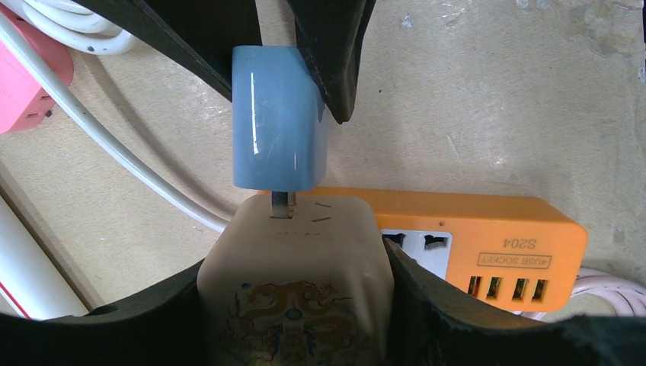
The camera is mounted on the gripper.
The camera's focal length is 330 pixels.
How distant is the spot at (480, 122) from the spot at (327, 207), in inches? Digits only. 4
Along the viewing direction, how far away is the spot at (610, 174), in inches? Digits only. 7
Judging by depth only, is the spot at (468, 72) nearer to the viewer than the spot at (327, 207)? No
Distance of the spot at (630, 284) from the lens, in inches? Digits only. 7
